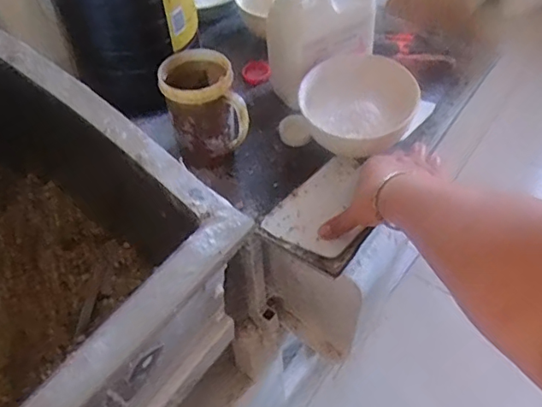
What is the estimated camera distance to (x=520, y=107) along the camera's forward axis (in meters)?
2.310

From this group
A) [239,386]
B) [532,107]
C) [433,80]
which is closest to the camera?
[433,80]

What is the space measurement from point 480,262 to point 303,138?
14.41 inches

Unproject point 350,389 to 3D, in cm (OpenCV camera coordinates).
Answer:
(18.6, 43.3, 122.1)

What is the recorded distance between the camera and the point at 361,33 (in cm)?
70.3

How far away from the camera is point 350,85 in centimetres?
67.7

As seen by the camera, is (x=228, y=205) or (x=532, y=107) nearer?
(x=228, y=205)

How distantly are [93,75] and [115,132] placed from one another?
1.096ft

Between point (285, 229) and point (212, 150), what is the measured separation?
128 mm

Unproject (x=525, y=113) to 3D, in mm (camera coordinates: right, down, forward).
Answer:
(1116, -396, 2302)

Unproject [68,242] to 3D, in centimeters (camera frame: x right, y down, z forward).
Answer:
(-24.5, 4.7, 63.5)

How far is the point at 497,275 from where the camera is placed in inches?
13.27

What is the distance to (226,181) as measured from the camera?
673mm

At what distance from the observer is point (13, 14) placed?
716 mm

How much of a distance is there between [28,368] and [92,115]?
33.3 cm

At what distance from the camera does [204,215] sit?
0.430 metres

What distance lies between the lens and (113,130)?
1.444ft

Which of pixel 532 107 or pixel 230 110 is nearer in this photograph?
pixel 230 110

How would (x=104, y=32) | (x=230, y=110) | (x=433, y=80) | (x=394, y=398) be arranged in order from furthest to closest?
(x=394, y=398), (x=433, y=80), (x=104, y=32), (x=230, y=110)

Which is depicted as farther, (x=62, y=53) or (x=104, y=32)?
(x=62, y=53)

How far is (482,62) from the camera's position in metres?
2.279

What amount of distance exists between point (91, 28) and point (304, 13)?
0.878 ft

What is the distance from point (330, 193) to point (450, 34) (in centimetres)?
197.6
